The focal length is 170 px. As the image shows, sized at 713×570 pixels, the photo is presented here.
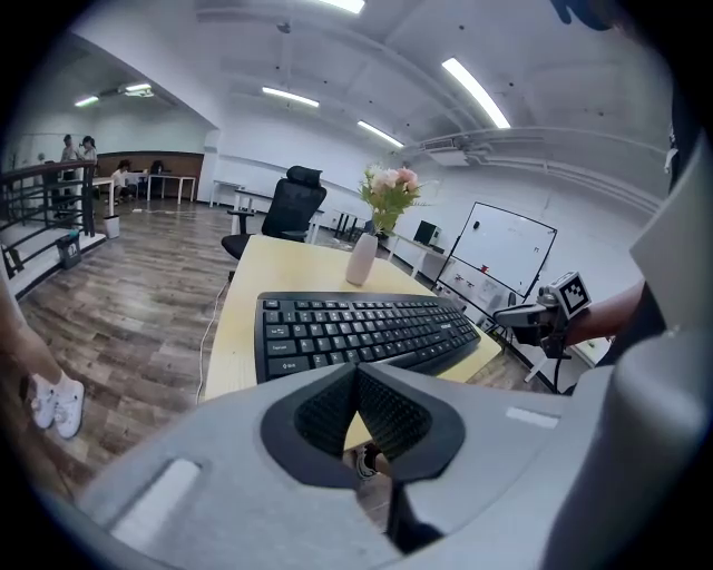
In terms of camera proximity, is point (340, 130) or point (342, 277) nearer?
point (342, 277)

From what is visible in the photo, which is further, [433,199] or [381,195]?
[433,199]

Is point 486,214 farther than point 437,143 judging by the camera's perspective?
No

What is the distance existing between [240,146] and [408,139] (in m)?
4.59

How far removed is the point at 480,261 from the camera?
2.08m

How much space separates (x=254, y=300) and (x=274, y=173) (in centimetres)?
534.9

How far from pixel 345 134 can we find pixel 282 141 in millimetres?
1838

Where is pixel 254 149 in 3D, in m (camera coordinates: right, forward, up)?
(-2.757, 3.465, 3.642)

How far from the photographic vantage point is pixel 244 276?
11.78 inches

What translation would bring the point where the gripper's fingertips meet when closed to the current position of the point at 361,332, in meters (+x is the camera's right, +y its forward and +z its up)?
(0.000, 0.108, -0.012)

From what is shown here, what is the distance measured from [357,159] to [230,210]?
474.5 cm

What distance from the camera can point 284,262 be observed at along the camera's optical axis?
0.42 m

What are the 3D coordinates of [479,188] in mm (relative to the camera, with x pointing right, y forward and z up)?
(2665, 2865, 2034)

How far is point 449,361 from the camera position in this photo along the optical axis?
0.25m

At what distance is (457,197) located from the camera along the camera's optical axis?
334.8 centimetres

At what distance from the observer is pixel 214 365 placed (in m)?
0.13

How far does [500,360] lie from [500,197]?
116.73 inches

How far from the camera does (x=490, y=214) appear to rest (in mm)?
1929

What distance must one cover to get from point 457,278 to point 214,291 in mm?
3634

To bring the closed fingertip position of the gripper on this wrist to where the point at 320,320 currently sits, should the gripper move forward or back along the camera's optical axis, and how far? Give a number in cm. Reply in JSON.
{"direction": "forward", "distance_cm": 9.6}

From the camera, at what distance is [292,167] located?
1.34 m

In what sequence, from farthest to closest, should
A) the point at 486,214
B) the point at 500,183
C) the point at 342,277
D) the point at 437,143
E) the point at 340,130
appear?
the point at 340,130 → the point at 437,143 → the point at 500,183 → the point at 486,214 → the point at 342,277

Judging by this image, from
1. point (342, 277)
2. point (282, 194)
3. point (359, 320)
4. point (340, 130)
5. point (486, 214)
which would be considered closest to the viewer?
point (359, 320)

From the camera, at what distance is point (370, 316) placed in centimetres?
24.7

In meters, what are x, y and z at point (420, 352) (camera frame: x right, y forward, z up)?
(0.096, 0.230, -0.103)

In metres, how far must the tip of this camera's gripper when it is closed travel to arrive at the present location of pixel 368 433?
0.09

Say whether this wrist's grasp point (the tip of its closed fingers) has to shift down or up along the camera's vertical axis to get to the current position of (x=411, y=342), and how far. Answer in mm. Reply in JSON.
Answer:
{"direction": "down", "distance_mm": 36}
